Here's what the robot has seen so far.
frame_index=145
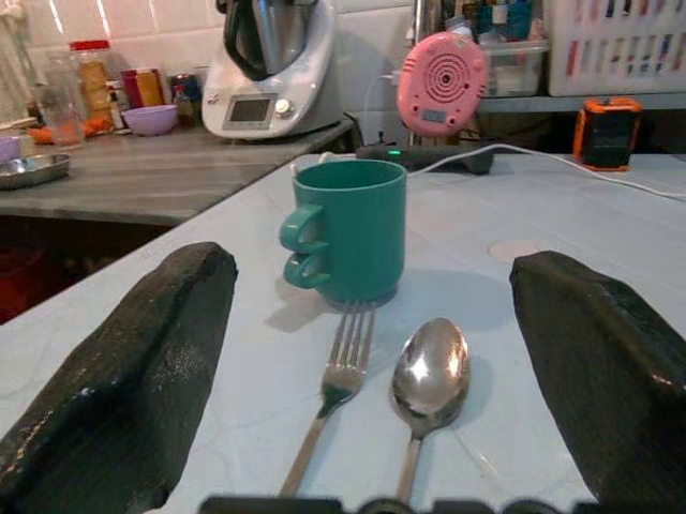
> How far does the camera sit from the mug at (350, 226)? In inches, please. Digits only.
10.7
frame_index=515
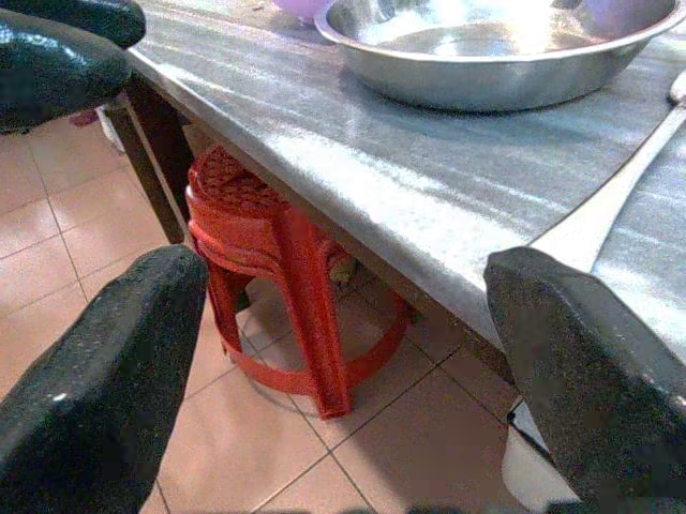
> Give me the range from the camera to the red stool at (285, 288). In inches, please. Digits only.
23.7
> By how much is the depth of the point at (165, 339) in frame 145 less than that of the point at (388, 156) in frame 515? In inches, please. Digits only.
4.1
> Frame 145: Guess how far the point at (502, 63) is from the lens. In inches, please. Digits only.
26.1
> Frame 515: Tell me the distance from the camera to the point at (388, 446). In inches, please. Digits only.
31.5
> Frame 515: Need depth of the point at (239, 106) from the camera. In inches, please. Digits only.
8.7
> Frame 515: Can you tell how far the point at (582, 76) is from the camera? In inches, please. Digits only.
6.3
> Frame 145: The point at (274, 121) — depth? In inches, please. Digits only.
34.1
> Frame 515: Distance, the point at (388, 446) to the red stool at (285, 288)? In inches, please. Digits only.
15.9
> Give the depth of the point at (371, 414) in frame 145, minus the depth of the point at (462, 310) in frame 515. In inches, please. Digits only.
4.0
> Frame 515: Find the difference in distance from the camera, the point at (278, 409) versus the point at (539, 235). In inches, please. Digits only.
30.4
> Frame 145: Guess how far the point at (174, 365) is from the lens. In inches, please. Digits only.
2.7
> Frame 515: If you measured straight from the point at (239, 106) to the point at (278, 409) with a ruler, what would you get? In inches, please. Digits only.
31.1
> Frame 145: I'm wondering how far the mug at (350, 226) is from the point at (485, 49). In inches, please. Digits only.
20.8
